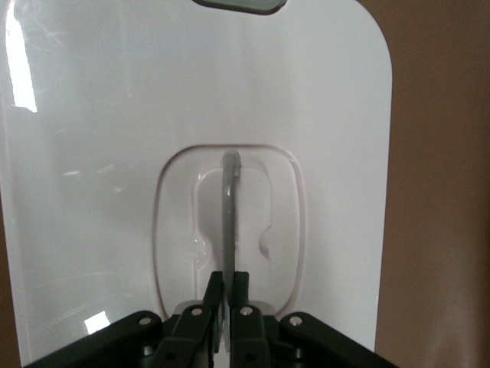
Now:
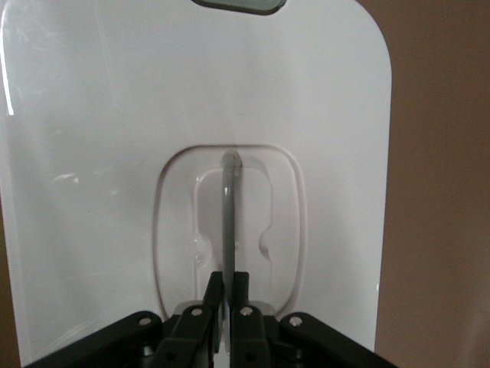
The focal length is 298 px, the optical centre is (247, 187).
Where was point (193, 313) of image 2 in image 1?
on the gripper
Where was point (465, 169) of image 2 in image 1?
[429, 179]
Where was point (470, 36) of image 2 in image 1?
[437, 46]
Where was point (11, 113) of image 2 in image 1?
out of view
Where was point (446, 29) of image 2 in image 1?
[415, 37]
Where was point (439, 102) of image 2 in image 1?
[407, 109]
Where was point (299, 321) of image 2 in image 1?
on the gripper
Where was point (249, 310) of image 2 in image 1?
on the gripper
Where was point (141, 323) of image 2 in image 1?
on the gripper
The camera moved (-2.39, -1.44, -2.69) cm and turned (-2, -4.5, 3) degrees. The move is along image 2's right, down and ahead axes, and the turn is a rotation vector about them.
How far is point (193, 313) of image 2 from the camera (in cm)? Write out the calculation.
Same point in image 1: it moves with the camera, so can't triangulate
Depth by eye ≈ 11.7 cm
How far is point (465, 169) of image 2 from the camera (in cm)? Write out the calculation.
Same point in image 1: (429, 179)
Lens distortion: small
With the camera's turn undone = (429, 179) rotated by (2, 4.5, -3) degrees = (462, 157)
Parallax in y = 157 − 169 = -12 px
Pixels from centre = 157 − 187 = -30 px
Depth = (focal length × move down − pixels from centre × move ahead) ÷ parallax = (298 × (-1.44) − (-30) × (-2.69)) ÷ (-12) = (-429.12 − 80.7) ÷ (-12) = -509.82 ÷ (-12) = 42.5 cm
